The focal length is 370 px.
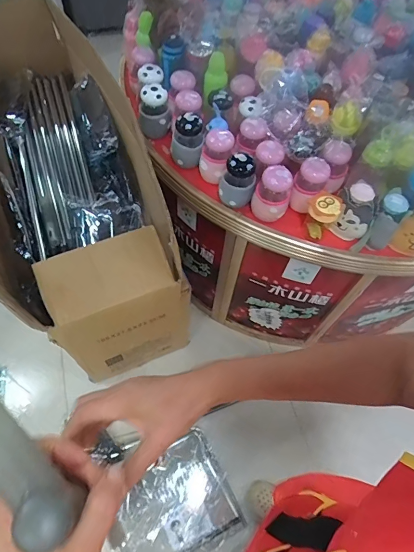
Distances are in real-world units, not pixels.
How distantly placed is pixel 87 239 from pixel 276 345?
0.912 meters

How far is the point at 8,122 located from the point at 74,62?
0.352 metres

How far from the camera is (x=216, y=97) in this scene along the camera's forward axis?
40.56 inches

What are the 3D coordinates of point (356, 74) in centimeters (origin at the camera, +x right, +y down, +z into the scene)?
(41.1, -55.0, 101.9)

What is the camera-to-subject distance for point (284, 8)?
1.173m

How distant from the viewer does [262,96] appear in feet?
3.256

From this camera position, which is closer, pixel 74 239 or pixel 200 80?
pixel 74 239

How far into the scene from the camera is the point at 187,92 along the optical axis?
100.5 cm

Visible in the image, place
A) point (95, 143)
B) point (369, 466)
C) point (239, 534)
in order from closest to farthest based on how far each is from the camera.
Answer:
point (239, 534)
point (95, 143)
point (369, 466)

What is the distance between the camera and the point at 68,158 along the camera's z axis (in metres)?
1.106

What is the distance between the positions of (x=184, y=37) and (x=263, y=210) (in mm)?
542

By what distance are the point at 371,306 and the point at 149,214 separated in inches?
30.17

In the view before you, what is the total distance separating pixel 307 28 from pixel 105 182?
766 mm

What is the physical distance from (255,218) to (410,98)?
1.737 feet

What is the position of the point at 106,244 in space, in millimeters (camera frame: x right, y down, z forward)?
(-224, -69, 829)

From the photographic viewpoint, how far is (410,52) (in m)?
1.056

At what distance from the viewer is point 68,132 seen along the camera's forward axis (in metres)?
1.159

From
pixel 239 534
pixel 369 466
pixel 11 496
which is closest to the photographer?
pixel 11 496

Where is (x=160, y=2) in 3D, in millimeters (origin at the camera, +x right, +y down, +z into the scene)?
(-142, -825, 1123)

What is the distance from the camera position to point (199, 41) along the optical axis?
107.3 cm

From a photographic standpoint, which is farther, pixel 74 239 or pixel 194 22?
pixel 194 22

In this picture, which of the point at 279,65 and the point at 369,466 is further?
the point at 369,466

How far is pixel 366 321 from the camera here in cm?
136.6
